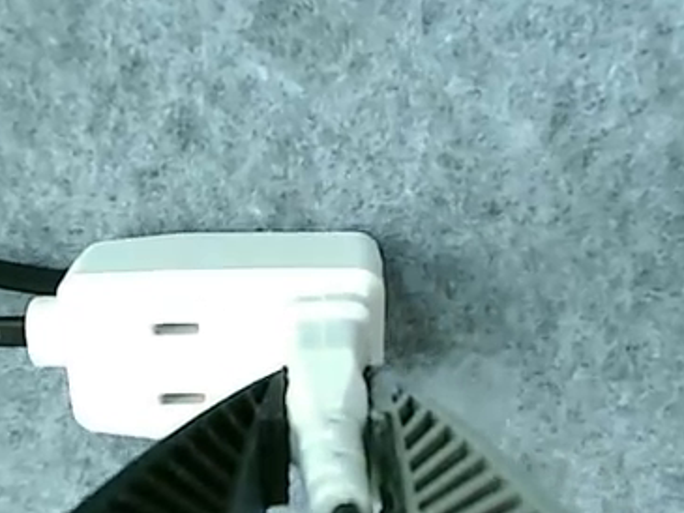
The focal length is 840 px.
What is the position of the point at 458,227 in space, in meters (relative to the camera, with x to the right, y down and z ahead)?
(0.022, -0.006, 0.162)

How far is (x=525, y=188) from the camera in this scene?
0.518 ft

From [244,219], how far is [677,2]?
0.283ft

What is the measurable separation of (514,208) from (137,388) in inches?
3.14

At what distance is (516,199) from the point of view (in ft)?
0.52

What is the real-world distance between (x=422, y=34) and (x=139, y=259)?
67 millimetres

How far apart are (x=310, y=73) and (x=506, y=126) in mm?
37

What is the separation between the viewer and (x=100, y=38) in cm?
15.4

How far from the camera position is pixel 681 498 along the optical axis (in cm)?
18.0

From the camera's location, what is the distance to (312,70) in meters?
0.15

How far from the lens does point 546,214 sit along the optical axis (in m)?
0.16

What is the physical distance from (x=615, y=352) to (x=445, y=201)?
4.7cm

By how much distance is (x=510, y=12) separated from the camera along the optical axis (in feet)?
0.48

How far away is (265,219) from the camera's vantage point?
0.17m

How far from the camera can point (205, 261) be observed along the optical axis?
0.516ft

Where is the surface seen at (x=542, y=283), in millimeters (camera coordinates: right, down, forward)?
(39, 5, 165)

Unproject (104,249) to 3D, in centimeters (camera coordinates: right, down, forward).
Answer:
(-4.6, -0.1, 16.5)

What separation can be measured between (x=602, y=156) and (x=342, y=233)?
50mm
